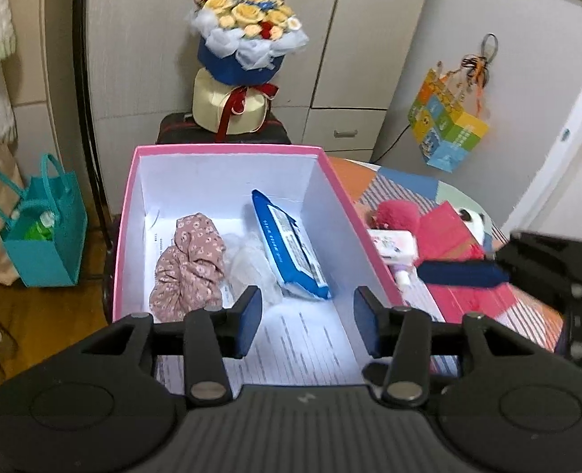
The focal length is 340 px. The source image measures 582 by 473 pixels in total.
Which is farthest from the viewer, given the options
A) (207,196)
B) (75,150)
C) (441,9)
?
(75,150)

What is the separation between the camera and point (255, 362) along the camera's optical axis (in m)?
0.299

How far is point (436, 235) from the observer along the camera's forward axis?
0.429 meters

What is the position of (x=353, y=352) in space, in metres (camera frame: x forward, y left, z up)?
(0.324, -0.062, -0.119)

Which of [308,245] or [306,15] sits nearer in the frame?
[308,245]

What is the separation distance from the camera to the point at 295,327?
0.333 meters

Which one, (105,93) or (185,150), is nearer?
(185,150)

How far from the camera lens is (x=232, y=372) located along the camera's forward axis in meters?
0.288

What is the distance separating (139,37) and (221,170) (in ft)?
2.161

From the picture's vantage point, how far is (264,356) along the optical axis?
305 millimetres

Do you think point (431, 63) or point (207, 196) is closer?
point (207, 196)

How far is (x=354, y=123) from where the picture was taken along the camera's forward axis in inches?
48.01

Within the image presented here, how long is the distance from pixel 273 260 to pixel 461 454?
0.955ft

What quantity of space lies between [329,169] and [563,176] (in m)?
0.822

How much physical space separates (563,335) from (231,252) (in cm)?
28.8

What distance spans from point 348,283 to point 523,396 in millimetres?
276

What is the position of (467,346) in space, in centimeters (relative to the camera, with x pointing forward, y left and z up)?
(7.8, -4.7, -3.0)

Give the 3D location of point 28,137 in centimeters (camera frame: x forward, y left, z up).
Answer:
(84.2, 90.4, 31.7)

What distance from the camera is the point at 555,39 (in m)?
0.527

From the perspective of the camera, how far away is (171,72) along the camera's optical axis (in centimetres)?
82.5

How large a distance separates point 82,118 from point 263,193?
528 millimetres

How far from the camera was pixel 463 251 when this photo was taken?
0.399 m

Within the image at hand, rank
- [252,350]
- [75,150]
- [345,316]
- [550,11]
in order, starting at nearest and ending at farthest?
[252,350] < [345,316] < [550,11] < [75,150]
